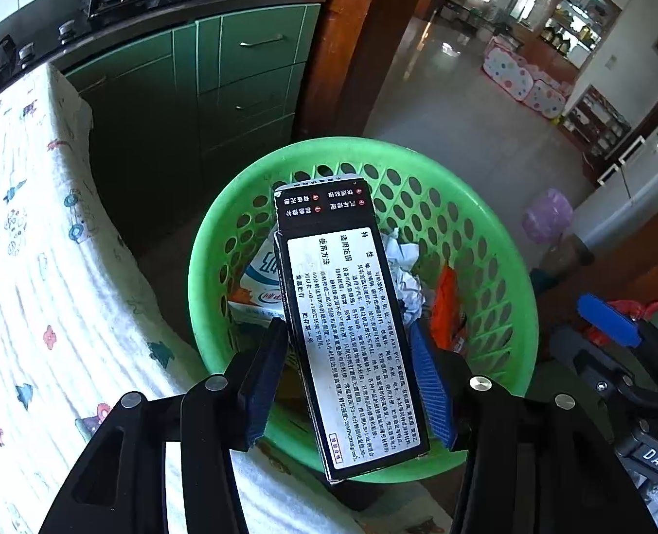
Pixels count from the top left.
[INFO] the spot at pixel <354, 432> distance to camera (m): 0.101
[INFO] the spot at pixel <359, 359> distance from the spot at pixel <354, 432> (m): 0.029
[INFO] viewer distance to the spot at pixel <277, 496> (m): 0.109
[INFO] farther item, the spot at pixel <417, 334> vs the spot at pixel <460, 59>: spot at pixel <460, 59>
